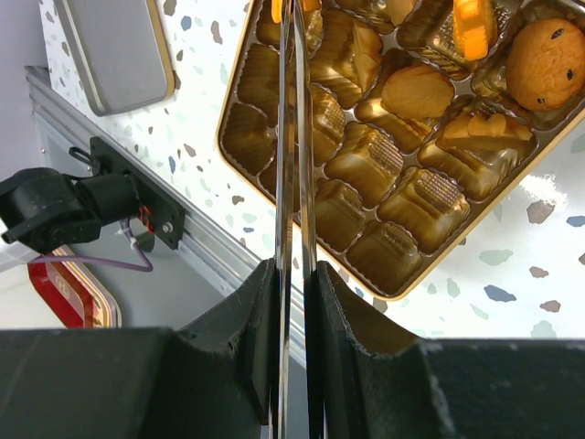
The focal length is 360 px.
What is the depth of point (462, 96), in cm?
17.2
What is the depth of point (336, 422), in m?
0.07
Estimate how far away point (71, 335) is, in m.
0.03
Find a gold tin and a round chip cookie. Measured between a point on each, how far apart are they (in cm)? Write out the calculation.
Gold tin: pixel (398, 197), depth: about 23.5 cm
Round chip cookie: pixel (545, 66), depth: about 16.2 cm
Gap in the image plane: about 7.2 cm
Depth gap = 23.5 - 16.2 = 7.3 cm
Total distance = sqrt(gap in the image plane^2 + depth gap^2) = sqrt(7.2^2 + 7.3^2) = 10.3 cm
